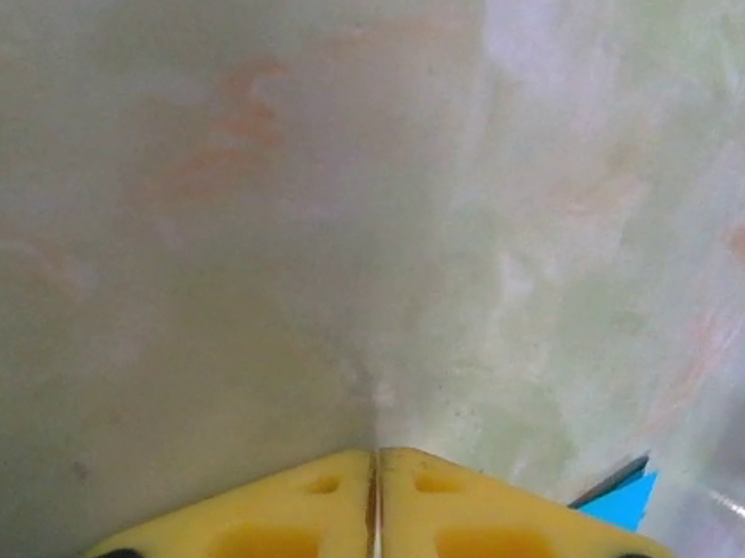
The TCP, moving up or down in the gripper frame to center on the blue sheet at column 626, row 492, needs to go 6 cm down.
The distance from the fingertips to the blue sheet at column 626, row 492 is 10 cm.
